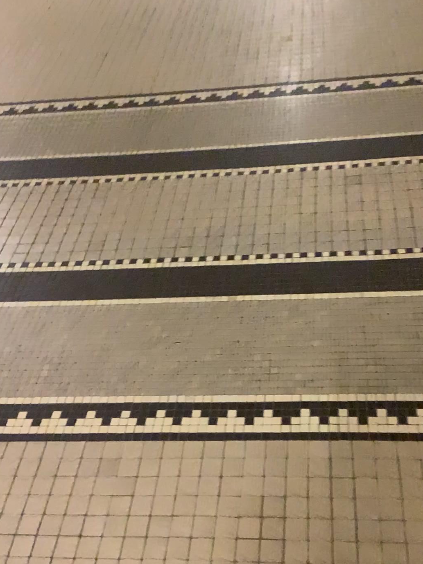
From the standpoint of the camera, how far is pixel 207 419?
1405mm

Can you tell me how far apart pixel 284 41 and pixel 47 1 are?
1483 millimetres

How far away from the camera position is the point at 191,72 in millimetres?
2707

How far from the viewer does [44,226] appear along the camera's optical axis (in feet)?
6.74

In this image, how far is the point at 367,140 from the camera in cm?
214

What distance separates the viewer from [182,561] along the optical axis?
3.87 ft

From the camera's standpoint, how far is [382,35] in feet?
8.87

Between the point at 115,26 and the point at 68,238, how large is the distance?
64.6 inches

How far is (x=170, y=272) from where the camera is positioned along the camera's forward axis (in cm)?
179

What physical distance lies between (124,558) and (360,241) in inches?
40.3

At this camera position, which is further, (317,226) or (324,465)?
(317,226)

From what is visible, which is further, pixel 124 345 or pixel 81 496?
pixel 124 345

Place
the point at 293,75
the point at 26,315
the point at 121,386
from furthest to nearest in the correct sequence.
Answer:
the point at 293,75
the point at 26,315
the point at 121,386

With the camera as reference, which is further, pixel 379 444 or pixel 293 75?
pixel 293 75

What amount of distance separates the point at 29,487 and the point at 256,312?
666 millimetres

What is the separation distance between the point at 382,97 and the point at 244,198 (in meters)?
0.74

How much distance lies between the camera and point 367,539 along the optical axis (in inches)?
45.5

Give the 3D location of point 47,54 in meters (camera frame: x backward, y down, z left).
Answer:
(-3.05, -1.03, 0.74)

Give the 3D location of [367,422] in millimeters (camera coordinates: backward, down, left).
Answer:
(-1335, 294, -325)

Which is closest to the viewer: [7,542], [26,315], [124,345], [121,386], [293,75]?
[7,542]

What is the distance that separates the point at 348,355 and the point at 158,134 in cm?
122

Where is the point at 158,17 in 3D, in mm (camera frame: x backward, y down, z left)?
(-3236, -1274, 254)

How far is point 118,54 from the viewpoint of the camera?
9.67 ft
